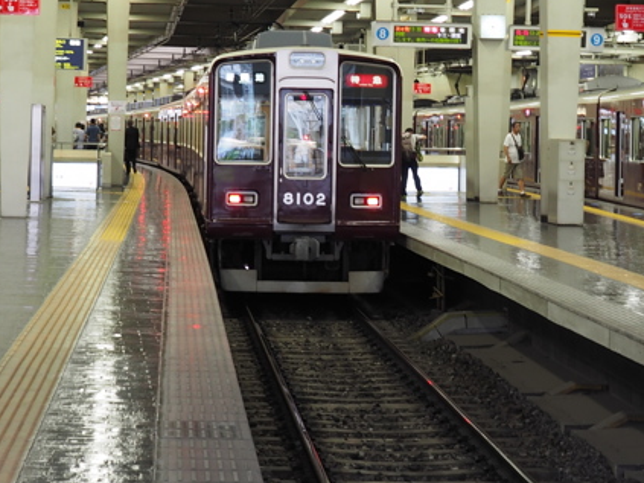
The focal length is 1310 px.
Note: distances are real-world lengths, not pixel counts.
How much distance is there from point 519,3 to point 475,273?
27.0 metres

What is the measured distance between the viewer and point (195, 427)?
7444 millimetres

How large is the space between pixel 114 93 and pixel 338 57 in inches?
697

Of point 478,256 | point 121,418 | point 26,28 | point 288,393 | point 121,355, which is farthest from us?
point 26,28

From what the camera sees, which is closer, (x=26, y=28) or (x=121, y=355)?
(x=121, y=355)

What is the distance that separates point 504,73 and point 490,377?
13290 millimetres

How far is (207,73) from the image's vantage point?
16.6 m

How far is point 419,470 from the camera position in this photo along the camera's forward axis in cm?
960

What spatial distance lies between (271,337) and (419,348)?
6.00ft

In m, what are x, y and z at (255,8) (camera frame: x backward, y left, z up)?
(-39.23, 2.02, 7.01)

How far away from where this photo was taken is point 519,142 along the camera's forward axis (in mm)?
30640

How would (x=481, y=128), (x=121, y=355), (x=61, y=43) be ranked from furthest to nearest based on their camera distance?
(x=61, y=43)
(x=481, y=128)
(x=121, y=355)

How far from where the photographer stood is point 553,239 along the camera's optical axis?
17726mm

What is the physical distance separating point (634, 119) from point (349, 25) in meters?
18.0

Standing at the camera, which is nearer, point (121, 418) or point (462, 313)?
point (121, 418)

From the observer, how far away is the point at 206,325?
36.1 feet

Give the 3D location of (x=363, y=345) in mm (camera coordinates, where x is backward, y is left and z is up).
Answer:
(-15149, -470, -1180)

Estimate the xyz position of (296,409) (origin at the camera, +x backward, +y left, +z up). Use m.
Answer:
(-10.90, 0.21, -1.37)

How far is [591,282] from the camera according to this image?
1289 centimetres

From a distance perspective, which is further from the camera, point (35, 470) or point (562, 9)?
point (562, 9)

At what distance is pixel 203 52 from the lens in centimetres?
6085

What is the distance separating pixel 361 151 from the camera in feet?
53.0

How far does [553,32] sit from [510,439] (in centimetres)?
1222
